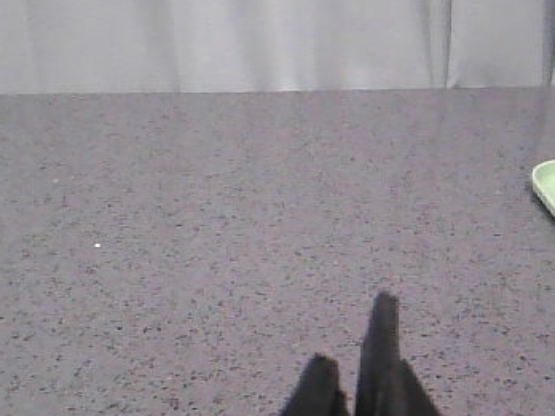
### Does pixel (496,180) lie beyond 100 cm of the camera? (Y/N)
N

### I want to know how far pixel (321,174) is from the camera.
I'd estimate 60.4 cm.

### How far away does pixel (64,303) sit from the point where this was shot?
Estimated at 45.8 cm.

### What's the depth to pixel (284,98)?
It's roughly 75.5 cm from the lens.

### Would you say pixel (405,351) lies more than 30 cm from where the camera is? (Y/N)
Y

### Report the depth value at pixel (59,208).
56.2 cm.

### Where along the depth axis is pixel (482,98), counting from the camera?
Maybe 75.5 cm.

